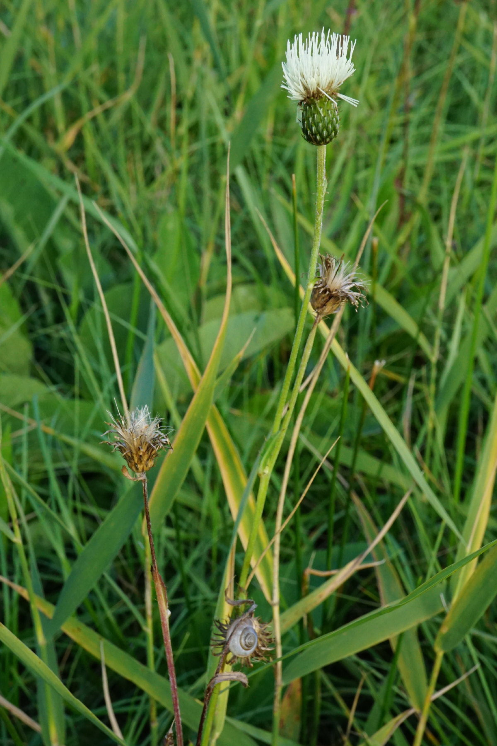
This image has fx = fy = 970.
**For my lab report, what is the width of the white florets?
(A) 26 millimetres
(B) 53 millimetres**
A

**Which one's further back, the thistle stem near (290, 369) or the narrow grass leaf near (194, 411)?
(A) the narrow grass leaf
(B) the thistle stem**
A

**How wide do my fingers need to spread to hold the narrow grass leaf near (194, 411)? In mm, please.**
7 millimetres.

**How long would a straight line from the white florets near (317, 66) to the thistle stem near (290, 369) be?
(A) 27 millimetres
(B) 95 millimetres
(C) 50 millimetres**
B

